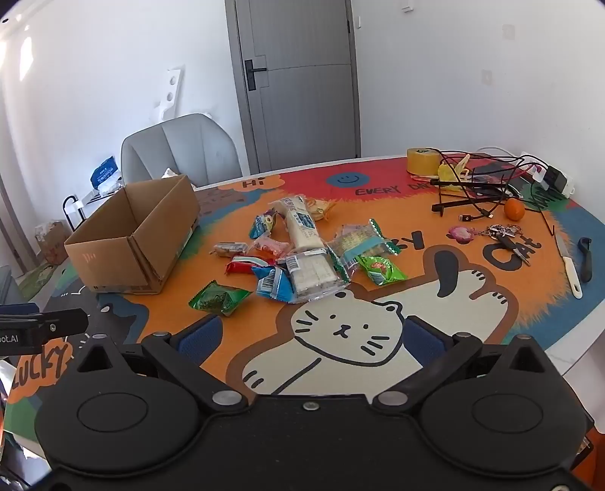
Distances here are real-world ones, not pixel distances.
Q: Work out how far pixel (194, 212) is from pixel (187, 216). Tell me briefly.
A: Close to 2.5 centimetres.
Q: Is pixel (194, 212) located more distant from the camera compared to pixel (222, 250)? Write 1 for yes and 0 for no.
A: 1
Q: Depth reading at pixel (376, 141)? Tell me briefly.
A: About 176.7 centimetres from the camera.
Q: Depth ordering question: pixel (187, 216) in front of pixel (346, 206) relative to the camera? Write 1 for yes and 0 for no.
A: 1
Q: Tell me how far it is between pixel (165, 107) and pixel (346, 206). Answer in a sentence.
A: It's about 173.1 centimetres.
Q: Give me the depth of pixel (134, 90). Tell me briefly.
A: 148.1 centimetres.
